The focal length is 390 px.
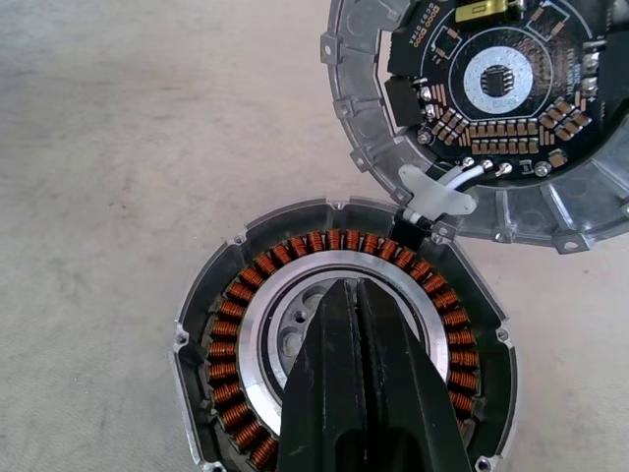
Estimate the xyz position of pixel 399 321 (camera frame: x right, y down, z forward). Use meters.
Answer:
(0.018, 0.018, 0.077)

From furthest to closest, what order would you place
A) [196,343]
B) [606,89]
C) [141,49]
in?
[141,49] > [196,343] > [606,89]

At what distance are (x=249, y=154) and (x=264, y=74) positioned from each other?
0.190ft

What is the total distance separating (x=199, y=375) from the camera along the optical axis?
10.5cm

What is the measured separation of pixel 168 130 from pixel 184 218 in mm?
53

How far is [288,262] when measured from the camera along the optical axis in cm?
11.9

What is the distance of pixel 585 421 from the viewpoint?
0.118 meters

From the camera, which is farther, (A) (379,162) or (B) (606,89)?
(A) (379,162)

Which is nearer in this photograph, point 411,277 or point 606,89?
point 606,89

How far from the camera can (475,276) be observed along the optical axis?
0.112m

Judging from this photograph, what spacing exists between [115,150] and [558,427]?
201 millimetres

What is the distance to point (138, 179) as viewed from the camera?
167 millimetres

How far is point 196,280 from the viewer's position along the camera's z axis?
110 millimetres

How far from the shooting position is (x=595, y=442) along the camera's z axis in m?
0.115

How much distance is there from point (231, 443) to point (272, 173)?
0.109 metres

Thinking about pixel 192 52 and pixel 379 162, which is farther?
pixel 192 52

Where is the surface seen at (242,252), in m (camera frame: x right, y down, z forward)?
(-0.021, 0.007, 0.119)

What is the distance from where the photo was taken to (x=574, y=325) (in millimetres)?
135

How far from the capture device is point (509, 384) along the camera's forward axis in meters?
0.098

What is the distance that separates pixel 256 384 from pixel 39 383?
0.247 feet

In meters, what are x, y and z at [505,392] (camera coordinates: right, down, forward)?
(0.050, 0.042, 0.098)

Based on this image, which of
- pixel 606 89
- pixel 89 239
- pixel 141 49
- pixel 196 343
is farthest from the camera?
pixel 141 49
